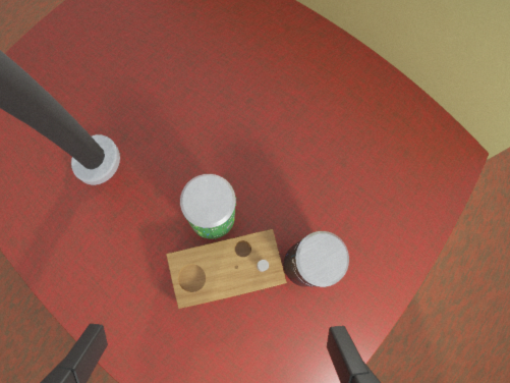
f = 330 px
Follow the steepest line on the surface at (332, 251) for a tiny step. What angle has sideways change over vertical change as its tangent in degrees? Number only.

90

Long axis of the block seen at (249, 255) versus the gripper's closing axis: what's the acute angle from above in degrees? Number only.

13

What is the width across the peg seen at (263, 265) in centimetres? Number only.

1.6

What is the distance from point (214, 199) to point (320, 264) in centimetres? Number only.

16.3

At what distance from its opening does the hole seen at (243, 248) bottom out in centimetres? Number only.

2.0

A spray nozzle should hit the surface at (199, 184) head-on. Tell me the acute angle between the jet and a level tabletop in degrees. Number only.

89

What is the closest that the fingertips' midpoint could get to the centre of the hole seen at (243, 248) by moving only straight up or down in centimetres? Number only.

8.2

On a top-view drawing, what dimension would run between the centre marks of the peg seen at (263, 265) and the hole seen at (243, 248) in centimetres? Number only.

3.8

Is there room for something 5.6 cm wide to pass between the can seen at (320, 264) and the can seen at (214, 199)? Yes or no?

Yes.

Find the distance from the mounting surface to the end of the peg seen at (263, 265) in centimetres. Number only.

2.2

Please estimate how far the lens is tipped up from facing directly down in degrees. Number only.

17

